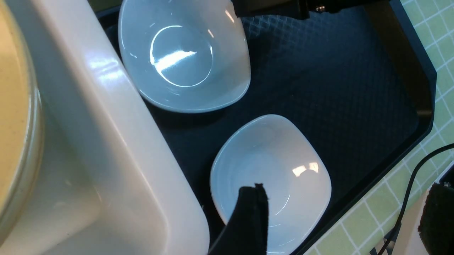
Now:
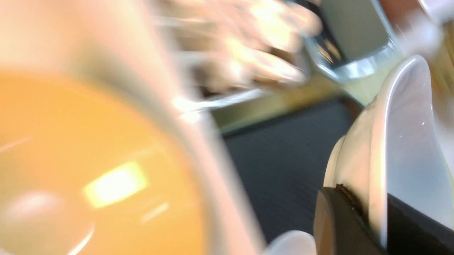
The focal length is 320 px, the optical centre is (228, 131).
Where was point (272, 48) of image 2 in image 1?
out of view
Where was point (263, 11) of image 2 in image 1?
out of view
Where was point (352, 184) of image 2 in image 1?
moved
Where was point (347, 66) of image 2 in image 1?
out of view
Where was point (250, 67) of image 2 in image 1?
out of view
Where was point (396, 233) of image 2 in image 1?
on the gripper
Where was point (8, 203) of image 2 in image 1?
out of view
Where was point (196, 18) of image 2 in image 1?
out of view
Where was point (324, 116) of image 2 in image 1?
out of view
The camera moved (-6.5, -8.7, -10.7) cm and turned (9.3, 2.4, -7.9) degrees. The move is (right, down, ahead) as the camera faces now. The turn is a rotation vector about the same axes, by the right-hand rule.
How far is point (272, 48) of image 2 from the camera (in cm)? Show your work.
In image 1: out of view, so can't triangulate
Estimated depth ≈ 41.0 cm
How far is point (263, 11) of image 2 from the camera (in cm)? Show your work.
In image 1: out of view, so can't triangulate
Estimated depth ≈ 39.1 cm
